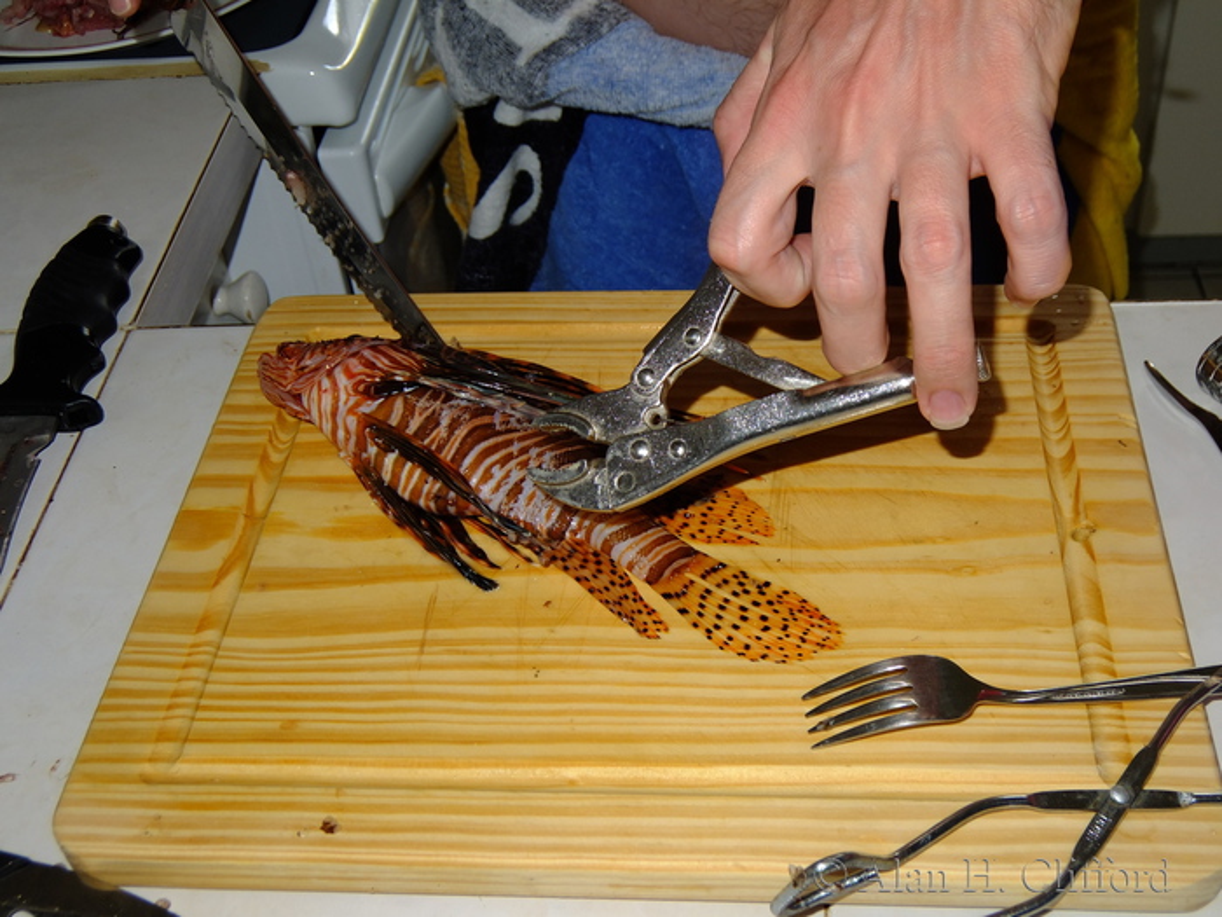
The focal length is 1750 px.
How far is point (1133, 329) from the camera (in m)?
0.730
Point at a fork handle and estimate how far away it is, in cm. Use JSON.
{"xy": [1109, 689], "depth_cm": 57.8}
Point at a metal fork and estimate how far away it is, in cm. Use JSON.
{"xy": [959, 694], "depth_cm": 58.4}
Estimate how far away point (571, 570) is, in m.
0.638
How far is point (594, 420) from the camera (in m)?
0.618
